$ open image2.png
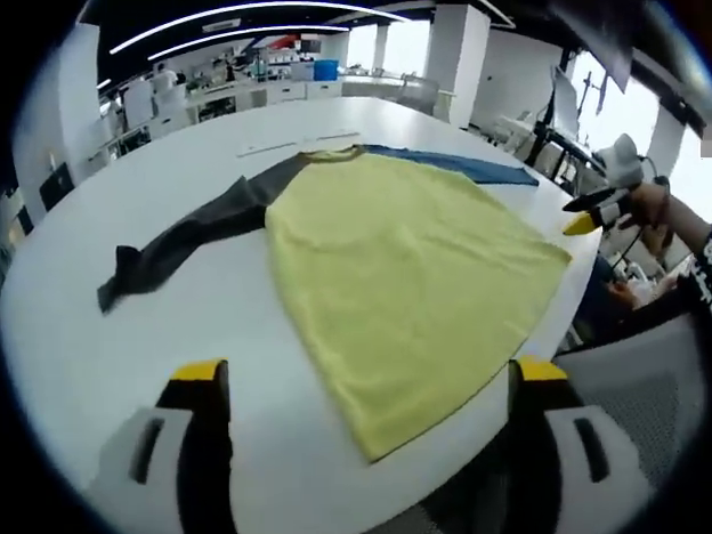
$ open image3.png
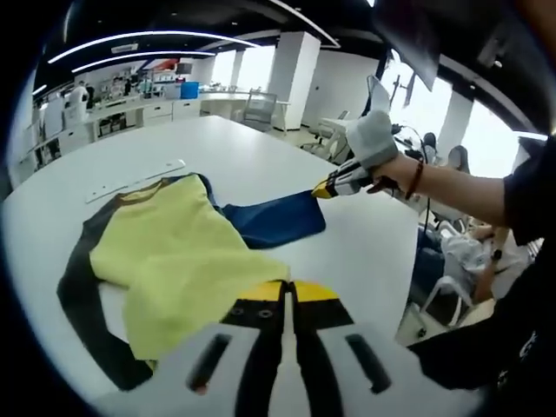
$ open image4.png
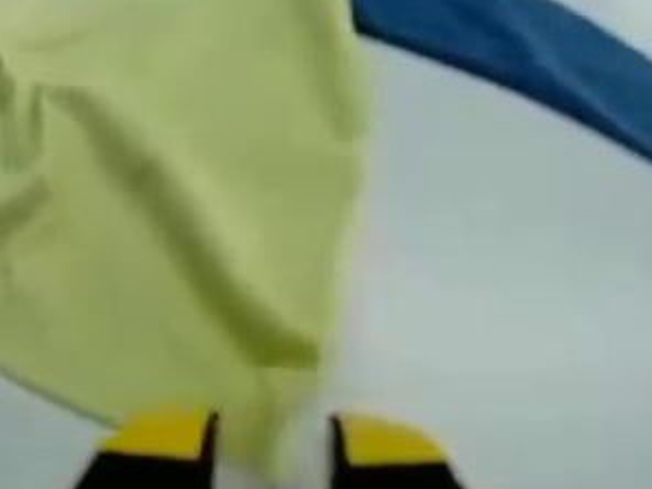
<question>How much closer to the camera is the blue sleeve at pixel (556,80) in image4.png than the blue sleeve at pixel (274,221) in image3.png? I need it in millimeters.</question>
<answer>115 mm</answer>
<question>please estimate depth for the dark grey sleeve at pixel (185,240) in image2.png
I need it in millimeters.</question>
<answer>232 mm</answer>
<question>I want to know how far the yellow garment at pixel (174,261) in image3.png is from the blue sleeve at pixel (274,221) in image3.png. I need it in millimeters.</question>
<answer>176 mm</answer>
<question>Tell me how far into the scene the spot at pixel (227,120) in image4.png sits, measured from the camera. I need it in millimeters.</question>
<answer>182 mm</answer>
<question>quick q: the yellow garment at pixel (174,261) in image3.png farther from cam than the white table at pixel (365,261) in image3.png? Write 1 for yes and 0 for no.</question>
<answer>0</answer>
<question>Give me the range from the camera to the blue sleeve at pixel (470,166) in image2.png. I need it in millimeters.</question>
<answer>451 mm</answer>
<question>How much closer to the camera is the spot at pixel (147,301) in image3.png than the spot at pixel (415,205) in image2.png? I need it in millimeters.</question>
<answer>171 mm</answer>
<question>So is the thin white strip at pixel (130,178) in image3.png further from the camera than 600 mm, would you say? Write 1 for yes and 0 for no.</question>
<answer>0</answer>
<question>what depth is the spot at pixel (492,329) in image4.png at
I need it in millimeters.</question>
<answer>140 mm</answer>
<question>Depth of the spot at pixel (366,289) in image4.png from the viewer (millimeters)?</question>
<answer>147 mm</answer>
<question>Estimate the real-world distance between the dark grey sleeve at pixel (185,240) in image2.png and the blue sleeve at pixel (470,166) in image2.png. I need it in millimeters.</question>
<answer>537 mm</answer>
